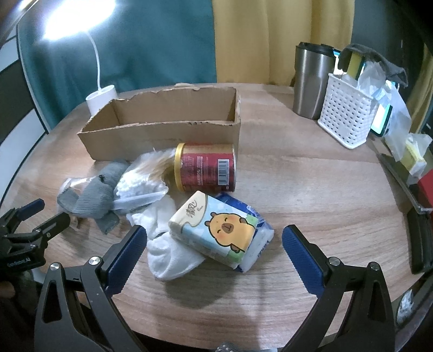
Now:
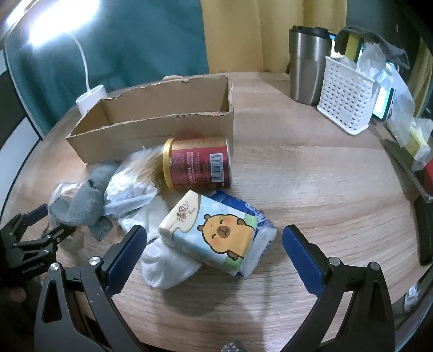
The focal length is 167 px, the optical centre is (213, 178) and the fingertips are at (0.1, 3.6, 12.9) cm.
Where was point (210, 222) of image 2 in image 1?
[216, 219]
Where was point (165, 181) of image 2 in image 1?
[174, 181]
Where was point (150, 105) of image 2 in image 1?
[160, 110]
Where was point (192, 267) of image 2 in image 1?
[196, 260]
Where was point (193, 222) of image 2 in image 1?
[200, 218]
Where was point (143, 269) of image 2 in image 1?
[150, 261]
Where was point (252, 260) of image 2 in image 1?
[251, 256]
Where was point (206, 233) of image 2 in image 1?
[212, 228]
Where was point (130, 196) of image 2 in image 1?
[141, 193]
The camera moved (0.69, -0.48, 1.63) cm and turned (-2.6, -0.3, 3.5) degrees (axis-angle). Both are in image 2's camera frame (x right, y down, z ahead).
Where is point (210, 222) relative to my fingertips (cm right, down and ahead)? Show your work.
Same point in image 1: (216, 219)
Lens distortion: small
Corrected for the turn = (216, 219) rotated by (2.6, 0.3, -3.5) degrees = (219, 211)
Shift in y = 211 - 222 = -11 px
Pixels from centre = 211 - 178 = 33 px
Depth = (focal length * move down - pixels from centre * move ahead) / shift = (167 * (-0.48) - 33 * 1.63) / (-11) = (-80.16 - 53.79) / (-11) = -133.95 / (-11) = 12.2 cm
Right of the camera = (x - centre x) * depth / focal length = (210 - 213) * 12.2 / 167 = -0.2 cm
Down from the camera = (y - centre y) * depth / focal length = (222 - 178) * 12.2 / 167 = 3.2 cm
Offset = (right, down, depth) - fingertips = (-0.2, 3.2, 12.2) - (0.1, 3.6, 12.9) = (-0.3, -0.4, -0.7) cm
Between the fingers? yes
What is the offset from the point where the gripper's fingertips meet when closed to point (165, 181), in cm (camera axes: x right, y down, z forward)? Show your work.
Same point in image 1: (174, 181)
Lens distortion: small
Corrected for the turn = (174, 181) rotated by (2.6, 0.3, -3.5) degrees = (175, 176)
Shift in x = 175 - 165 = 10 px
Pixels from centre = 175 - 213 = -38 px
Depth = (focal length * move right - pixels from centre * move ahead) / shift = (167 * 0.69 - (-38) * 1.63) / 10 = (115.23 - (-61.94)) / 10 = 177.17 / 10 = 17.7 cm
Right of the camera: about -5.3 cm
Down from the camera: about 0.4 cm
Offset = (right, down, depth) - fingertips = (-5.3, 0.4, 17.7) - (0.1, 3.6, 12.9) = (-5.4, -3.2, 4.8) cm
Between the fingers? no
